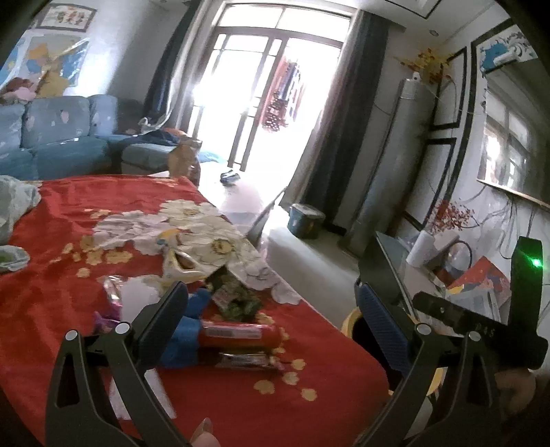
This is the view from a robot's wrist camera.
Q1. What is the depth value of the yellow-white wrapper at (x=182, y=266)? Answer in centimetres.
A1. 27.2cm.

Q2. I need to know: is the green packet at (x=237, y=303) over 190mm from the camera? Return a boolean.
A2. True

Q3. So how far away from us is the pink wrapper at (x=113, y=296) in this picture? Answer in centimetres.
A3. 17.5cm.

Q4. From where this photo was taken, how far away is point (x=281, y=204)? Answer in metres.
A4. 2.157m.

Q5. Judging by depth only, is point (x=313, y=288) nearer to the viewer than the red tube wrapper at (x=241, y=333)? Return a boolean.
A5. False

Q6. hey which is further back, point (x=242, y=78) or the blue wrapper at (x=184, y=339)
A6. Point (x=242, y=78).

